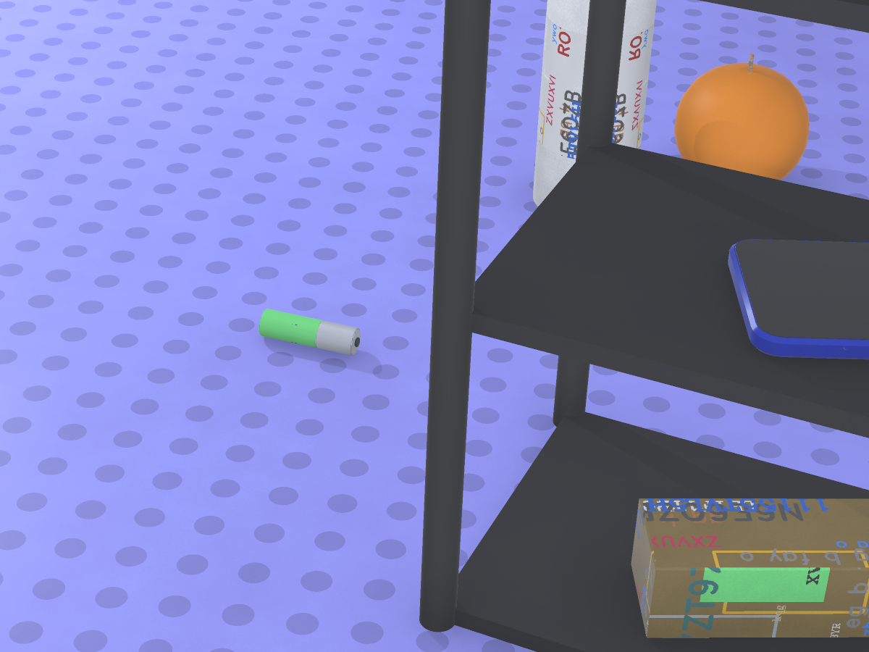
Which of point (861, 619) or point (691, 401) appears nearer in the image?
point (861, 619)

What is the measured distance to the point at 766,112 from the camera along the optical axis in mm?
1005

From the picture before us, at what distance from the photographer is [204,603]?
0.72 m

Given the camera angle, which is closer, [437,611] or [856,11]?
[856,11]

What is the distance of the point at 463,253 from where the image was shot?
621 mm

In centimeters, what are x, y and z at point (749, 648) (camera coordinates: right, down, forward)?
(12.6, 12.9, 70.2)

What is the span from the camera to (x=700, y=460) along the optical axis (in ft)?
2.65

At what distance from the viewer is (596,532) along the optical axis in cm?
76.1

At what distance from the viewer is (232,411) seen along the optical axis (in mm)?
841

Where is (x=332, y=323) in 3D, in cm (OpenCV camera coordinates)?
(-5.2, -0.1, 88.4)

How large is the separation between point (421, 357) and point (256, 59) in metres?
0.38

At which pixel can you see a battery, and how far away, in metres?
(310, 332), 0.882 metres

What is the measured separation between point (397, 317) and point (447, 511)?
0.816 ft

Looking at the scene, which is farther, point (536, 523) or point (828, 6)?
point (536, 523)

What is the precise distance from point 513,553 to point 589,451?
8.3cm

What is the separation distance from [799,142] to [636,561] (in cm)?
37.7

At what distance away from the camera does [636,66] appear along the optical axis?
967 mm

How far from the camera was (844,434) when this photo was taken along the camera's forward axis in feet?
2.77
